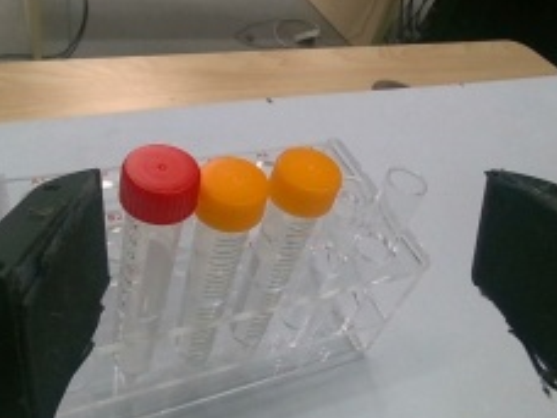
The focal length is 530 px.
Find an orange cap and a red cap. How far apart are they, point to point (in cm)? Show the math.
Orange cap: pixel (235, 187), depth ≈ 14.7 cm
Red cap: pixel (160, 187), depth ≈ 13.3 cm
Offset in the image plane ≈ 1.9 cm
Depth offset = 14.7 − 13.3 = 1.4 cm
Total distance = √(offset in the image plane² + depth offset²) = √(1.9² + 1.4²) = 2.4 cm
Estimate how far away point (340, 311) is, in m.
0.238
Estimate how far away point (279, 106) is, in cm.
40.0
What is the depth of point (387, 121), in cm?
41.6
